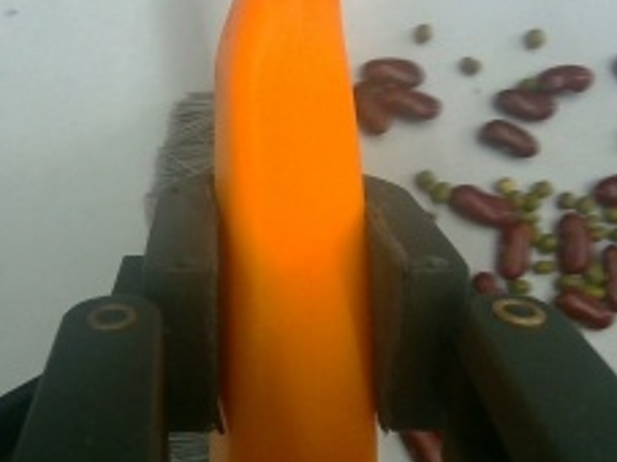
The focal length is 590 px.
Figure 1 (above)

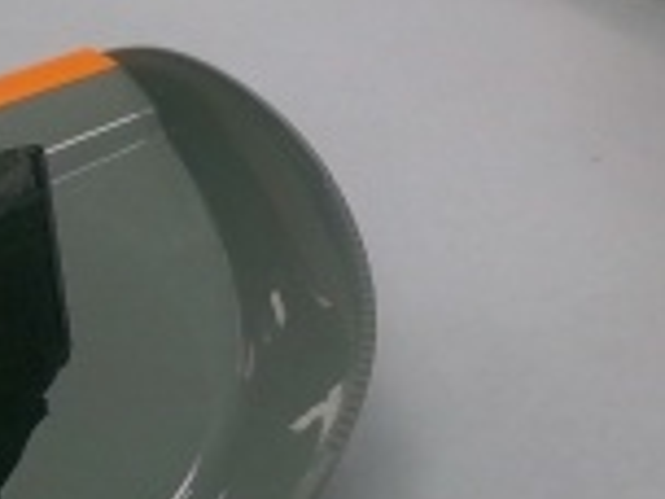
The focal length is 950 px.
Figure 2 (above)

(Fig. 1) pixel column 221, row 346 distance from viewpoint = 8.8 centimeters.
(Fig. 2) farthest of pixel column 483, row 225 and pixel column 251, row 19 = Pixel column 251, row 19.
